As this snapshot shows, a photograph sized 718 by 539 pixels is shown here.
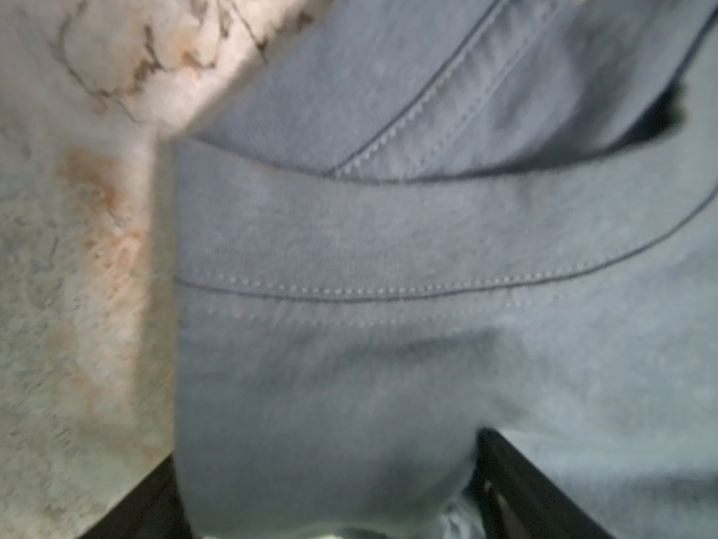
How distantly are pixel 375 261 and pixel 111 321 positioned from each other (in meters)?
0.071

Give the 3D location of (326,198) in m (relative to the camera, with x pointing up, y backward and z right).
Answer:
(0.015, -0.067, -0.008)

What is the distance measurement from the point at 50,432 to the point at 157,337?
0.045m

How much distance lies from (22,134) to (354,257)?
0.076 m

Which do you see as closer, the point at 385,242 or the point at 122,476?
the point at 385,242

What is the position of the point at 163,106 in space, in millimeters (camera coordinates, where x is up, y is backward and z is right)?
(33, -64, -43)

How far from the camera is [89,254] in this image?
2.77 inches

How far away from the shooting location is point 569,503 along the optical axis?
0.066 meters

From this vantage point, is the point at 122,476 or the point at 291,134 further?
the point at 122,476

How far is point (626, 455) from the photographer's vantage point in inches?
4.02

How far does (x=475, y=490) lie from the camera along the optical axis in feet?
0.297

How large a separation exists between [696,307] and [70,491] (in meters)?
0.193

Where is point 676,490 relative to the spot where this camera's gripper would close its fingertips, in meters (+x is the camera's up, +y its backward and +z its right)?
(-0.022, -0.017, 0.117)

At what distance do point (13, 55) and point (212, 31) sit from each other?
1.55 inches

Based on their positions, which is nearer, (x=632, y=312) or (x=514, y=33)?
(x=514, y=33)

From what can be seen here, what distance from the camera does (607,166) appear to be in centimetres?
6.8

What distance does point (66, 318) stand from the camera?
0.074 meters

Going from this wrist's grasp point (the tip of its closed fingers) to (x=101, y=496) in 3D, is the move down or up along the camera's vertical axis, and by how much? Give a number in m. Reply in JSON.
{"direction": "down", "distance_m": 0.018}

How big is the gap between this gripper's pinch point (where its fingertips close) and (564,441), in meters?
0.068

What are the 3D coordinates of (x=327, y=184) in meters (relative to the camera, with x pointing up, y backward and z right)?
(0.018, -0.067, -0.007)

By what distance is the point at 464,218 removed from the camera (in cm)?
7.1

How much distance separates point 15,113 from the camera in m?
0.060

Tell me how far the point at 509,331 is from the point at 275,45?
0.274 ft

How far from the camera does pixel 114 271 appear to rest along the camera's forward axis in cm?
7.2

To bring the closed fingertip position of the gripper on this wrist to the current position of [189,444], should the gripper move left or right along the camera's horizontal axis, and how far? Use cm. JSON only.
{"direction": "left", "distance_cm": 3.4}
